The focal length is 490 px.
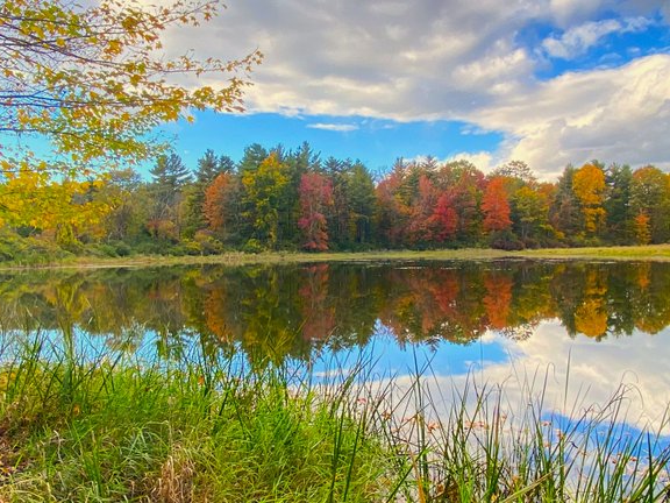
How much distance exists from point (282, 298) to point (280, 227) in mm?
32157

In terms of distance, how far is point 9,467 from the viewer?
280 cm

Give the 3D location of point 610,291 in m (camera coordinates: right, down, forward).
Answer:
(8.77, 1.28, 15.74)

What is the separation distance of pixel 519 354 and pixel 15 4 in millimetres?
7614

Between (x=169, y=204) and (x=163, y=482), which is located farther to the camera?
(x=169, y=204)

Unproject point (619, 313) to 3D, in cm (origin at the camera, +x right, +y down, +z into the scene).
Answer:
(668, 146, 1160)

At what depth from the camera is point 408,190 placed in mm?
53186

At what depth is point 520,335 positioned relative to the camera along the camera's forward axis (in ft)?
30.8

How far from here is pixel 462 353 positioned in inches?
315

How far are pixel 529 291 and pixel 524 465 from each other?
14566 mm

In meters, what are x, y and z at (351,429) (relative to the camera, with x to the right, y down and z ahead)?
(0.12, 1.27, 3.53)

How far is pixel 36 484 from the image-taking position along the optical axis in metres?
2.72

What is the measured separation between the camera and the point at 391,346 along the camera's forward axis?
27.4ft

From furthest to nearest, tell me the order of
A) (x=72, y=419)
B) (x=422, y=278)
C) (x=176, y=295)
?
(x=422, y=278) → (x=176, y=295) → (x=72, y=419)

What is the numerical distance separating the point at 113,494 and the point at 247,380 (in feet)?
4.28

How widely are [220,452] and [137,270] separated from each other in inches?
1166

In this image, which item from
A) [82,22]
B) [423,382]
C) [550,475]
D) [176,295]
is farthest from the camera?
[176,295]

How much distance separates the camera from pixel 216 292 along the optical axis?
17.3 meters

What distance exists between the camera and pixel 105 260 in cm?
3728

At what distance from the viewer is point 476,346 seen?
27.9ft

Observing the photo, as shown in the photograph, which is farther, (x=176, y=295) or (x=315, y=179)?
(x=315, y=179)

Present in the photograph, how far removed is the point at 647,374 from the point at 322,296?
1030 cm
